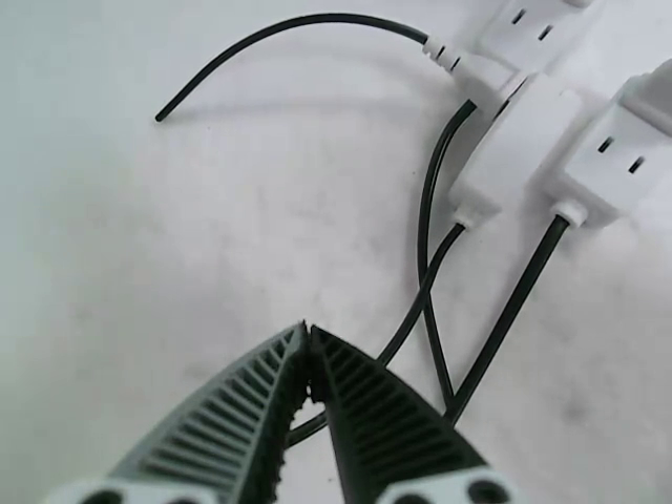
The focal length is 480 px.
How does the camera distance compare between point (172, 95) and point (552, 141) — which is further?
point (172, 95)

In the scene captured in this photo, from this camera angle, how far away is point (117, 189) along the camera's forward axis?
0.594ft

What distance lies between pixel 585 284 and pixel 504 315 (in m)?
0.029

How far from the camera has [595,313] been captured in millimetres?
151

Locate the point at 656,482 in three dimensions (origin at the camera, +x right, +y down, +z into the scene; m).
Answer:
(0.100, 0.071, 0.143)

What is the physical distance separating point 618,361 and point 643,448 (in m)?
0.027

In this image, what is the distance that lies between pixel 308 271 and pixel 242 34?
0.096 m

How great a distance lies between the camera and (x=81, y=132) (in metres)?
0.187

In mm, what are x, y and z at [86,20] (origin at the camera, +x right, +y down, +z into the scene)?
(-97, -92, 195)

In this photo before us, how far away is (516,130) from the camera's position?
0.143m

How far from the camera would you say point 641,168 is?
142 millimetres

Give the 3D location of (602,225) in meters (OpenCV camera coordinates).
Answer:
(0.086, -0.007, 0.148)

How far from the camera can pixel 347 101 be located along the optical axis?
17.5 cm

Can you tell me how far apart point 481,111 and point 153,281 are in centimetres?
13.2

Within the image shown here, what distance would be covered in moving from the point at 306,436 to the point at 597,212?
11.3cm

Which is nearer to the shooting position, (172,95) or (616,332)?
(616,332)

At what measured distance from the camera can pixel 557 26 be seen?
0.512 ft

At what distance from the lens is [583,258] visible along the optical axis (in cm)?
15.4

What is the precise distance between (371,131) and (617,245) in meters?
0.089

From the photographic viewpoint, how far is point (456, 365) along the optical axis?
0.154m

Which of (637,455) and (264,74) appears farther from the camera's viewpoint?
(264,74)
